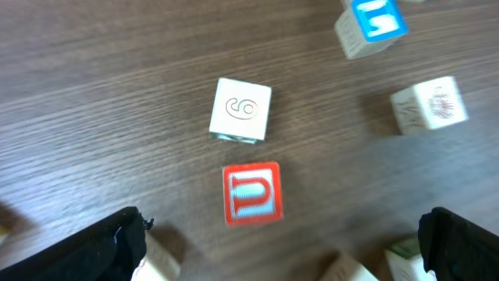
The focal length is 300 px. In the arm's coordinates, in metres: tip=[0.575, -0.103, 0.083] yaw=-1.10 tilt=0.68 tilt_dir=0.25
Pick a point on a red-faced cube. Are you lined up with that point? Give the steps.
Red-faced cube: pixel (253, 202)
Spot straight below the gripper: (265, 206)
Gap right in the picture ≈ -0.006 m
Gap up in the picture ≈ 0.002 m
Picture right, in the arm's axes = (cos(yaw), sin(yaw)) = (cos(-1.10), sin(-1.10)) = (0.454, -0.891)
Picture up, in the arm's axes = (-sin(yaw), cos(yaw)) = (0.891, 0.454)
Move = gap right * picture right + gap up * picture up = -0.006 * (0.454, -0.891) + 0.002 * (0.891, 0.454) = (-0.001, 0.006) m
Target = tip + move = (0.575, -0.103) + (-0.001, 0.006) = (0.574, -0.097) m
Length of the move = sqrt((-0.001)^2 + 0.006^2) = 0.006 m
Lined up (within 0.02 m)? 0.006 < 0.02, so yes
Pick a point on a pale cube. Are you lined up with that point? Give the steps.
Pale cube: pixel (243, 98)
Spot straight below the gripper: (265, 206)
Gap right in the picture ≈ -0.013 m
Gap up in the picture ≈ 0.057 m
Picture right, in the arm's axes = (cos(yaw), sin(yaw)) = (cos(-1.10), sin(-1.10)) = (0.454, -0.891)
Picture up, in the arm's axes = (-sin(yaw), cos(yaw)) = (0.891, 0.454)
Move = gap right * picture right + gap up * picture up = -0.013 * (0.454, -0.891) + 0.057 * (0.891, 0.454) = (0.045, 0.037) m
Target = tip + move = (0.575, -0.103) + (0.045, 0.037) = (0.620, -0.066) m
Length of the move = sqrt(0.045^2 + 0.037^2) = 0.058 m
Lined up (within 0.02 m)? 0.058 >= 0.02, so no
